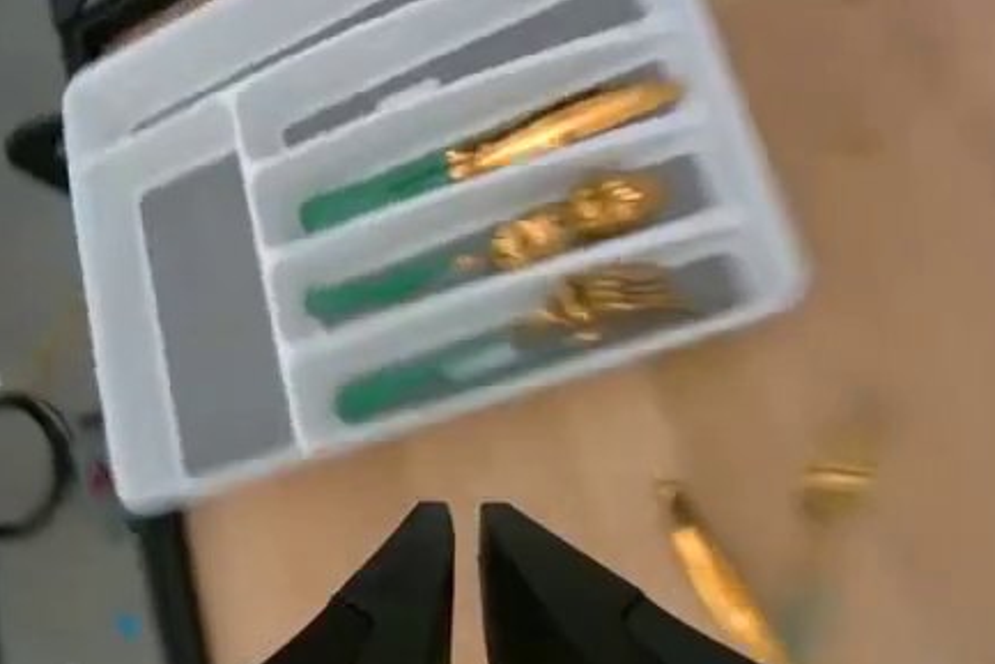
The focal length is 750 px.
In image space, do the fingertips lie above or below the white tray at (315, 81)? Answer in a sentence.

In the picture, the fingertips are below the white tray at (315, 81).

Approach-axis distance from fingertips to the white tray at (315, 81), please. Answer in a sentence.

Counting only the direction the gripper points, the white tray at (315, 81) is ahead of the jaw tips by 40.8 cm.

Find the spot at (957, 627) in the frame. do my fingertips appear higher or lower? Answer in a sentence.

In the frame, the fingertips appear higher than the spot at (957, 627).

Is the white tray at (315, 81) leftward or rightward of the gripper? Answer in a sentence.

The side of the gripper that the white tray at (315, 81) is on is the left.

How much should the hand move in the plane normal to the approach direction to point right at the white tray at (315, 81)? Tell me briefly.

You'd move 6.8 cm to the left and 8.6 cm up.

